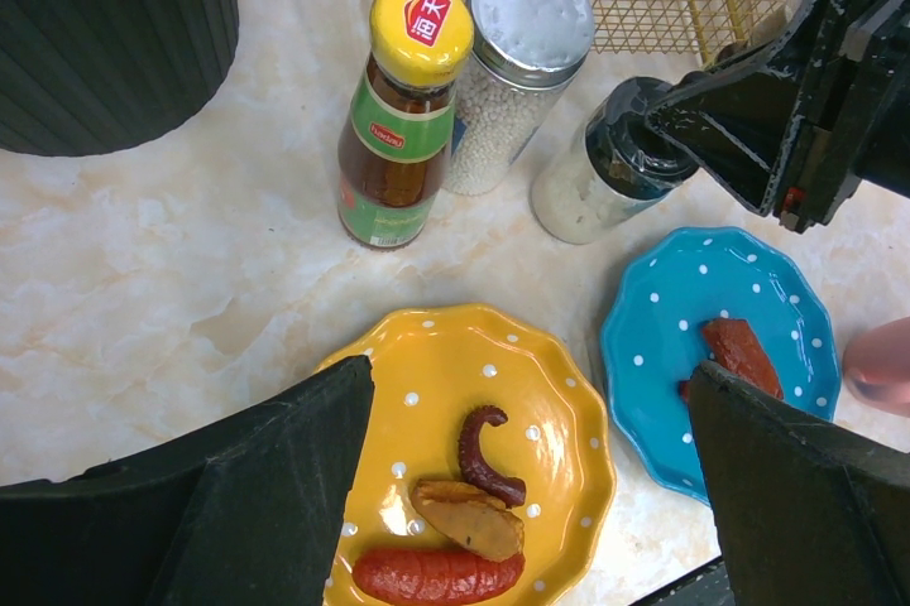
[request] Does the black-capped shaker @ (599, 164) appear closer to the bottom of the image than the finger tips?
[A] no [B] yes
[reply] [A] no
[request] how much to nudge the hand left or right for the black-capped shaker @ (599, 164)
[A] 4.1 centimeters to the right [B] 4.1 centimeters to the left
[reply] [A] 4.1 centimeters to the right
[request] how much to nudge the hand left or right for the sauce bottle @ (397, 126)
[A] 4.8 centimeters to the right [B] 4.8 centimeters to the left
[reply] [B] 4.8 centimeters to the left
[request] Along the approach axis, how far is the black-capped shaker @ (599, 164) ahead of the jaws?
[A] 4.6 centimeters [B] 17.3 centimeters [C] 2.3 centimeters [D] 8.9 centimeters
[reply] [B] 17.3 centimeters
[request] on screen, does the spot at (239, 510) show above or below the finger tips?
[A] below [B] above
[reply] [A] below
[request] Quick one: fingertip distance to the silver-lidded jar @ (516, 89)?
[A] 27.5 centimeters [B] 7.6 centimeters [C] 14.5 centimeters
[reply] [C] 14.5 centimeters
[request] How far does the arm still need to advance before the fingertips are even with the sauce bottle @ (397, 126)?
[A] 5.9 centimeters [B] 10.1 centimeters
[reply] [B] 10.1 centimeters
